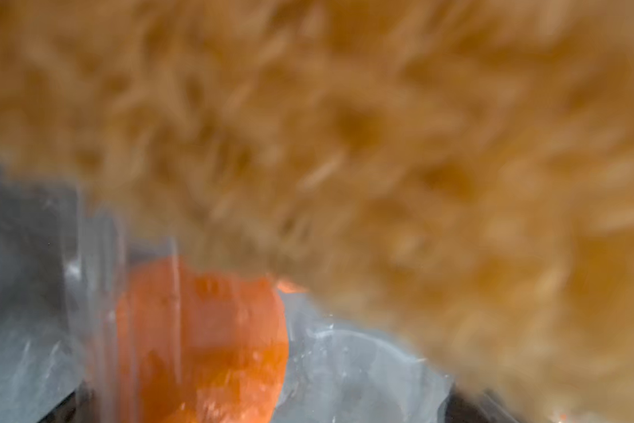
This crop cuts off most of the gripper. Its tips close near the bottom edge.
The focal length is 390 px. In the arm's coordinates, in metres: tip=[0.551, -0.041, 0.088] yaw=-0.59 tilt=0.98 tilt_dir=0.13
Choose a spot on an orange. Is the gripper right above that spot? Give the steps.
Orange: at (204, 369)
Going straight down, the gripper lands at: (218, 393)
Error right in the picture: about -0.002 m
Error up in the picture: about 0.007 m
Picture right, in the arm's axes = (cos(yaw), sin(yaw)) = (cos(-0.59), sin(-0.59)) = (0.831, -0.556)
Picture up, in the arm's axes = (-sin(yaw), cos(yaw)) = (0.556, 0.831)
Move = error right * picture right + error up * picture up = -0.002 * (0.831, -0.556) + 0.007 * (0.556, 0.831) = (0.002, 0.007) m
New position = tip + move = (0.551, -0.041) + (0.002, 0.007) = (0.553, -0.034) m
Length of the move = sqrt(0.002^2 + 0.007^2) = 0.007 m
Lined up (within 0.02 m)? 0.007 < 0.02, so yes
